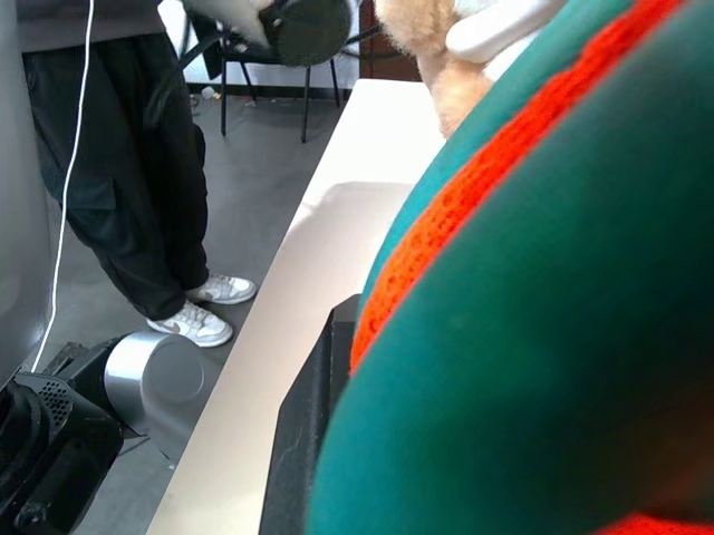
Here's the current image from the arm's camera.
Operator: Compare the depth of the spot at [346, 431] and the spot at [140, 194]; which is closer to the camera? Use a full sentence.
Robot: Comparing the spot at [346, 431] and the spot at [140, 194], the smaller distance from the camera belongs to the spot at [346, 431].
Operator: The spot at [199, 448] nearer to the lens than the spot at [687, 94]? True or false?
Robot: False.
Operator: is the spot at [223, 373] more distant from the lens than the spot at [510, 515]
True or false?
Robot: True.
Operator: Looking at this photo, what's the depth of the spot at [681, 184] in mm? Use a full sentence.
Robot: The camera sees the spot at [681, 184] at a depth of 49 mm.
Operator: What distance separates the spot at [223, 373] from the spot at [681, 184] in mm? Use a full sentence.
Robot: The vector from the spot at [223, 373] to the spot at [681, 184] has a length of 318 mm.
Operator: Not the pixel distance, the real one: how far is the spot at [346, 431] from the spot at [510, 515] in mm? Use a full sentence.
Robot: The spot at [346, 431] and the spot at [510, 515] are 25 mm apart.
